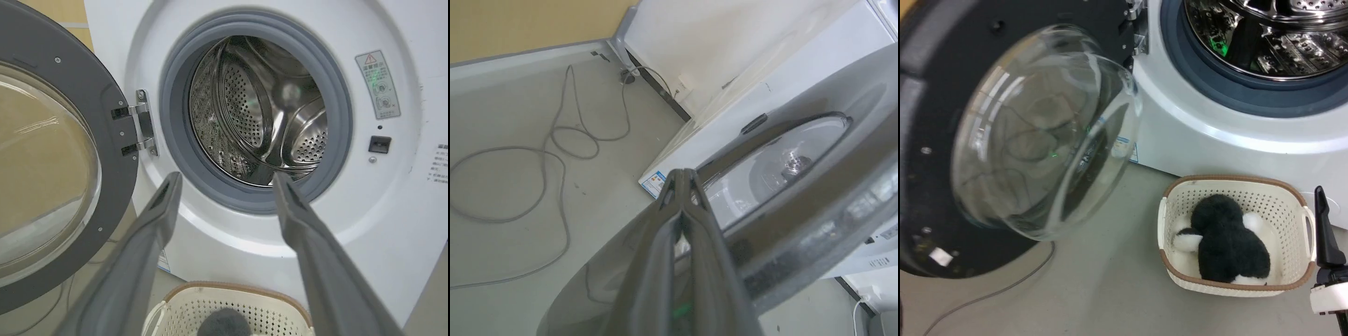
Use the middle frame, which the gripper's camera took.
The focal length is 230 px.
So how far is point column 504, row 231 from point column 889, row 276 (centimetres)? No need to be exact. 173cm
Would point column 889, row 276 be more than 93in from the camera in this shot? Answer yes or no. No
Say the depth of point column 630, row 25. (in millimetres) 1064mm
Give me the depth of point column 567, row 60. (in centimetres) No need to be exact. 93cm
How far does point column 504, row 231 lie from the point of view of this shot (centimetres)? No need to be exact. 55cm
